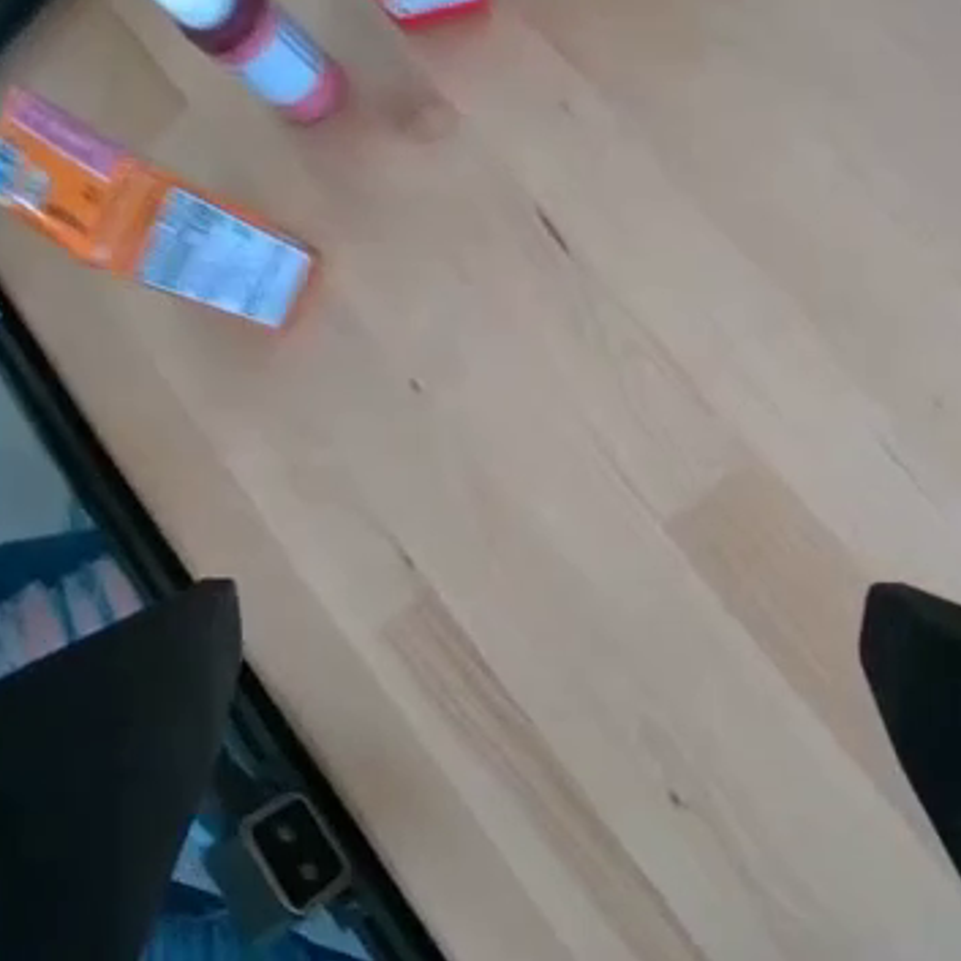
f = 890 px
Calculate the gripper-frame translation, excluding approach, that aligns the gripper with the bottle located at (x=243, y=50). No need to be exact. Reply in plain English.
Slide 104 mm left and 90 mm up.
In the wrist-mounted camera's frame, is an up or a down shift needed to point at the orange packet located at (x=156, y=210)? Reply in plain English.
Go up.
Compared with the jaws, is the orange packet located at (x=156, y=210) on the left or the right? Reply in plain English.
left
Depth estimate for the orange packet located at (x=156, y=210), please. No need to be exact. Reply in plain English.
I'd estimate 302 mm.
